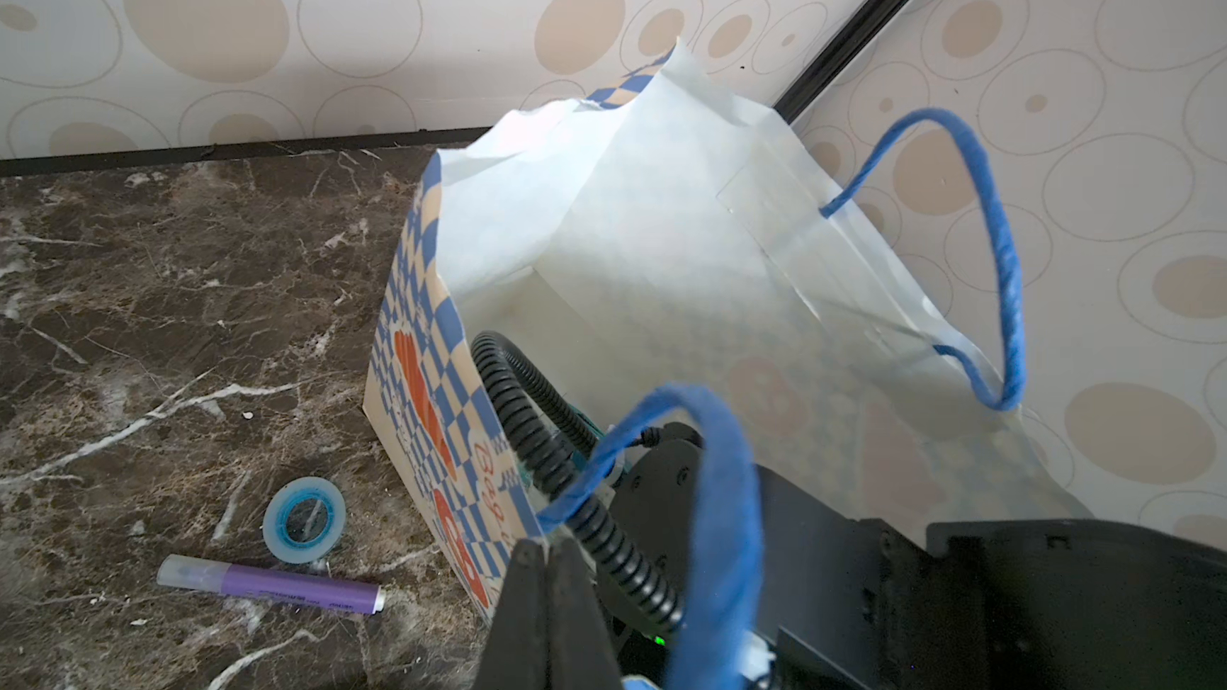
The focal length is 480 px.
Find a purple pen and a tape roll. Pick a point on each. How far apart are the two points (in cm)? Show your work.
Purple pen: pixel (193, 574), depth ≈ 28.9 cm
Tape roll: pixel (311, 488), depth ≈ 31.9 cm
Difference in the image plane ≈ 6.9 cm
Depth difference = 31.9 - 28.9 = 3.0 cm
Straight-line distance = sqrt(difference in the image plane^2 + depth difference^2) = sqrt(6.9^2 + 3.0^2) = 7.5 cm
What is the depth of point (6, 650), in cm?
25.8
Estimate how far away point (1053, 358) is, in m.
0.56
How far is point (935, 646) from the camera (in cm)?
13.6
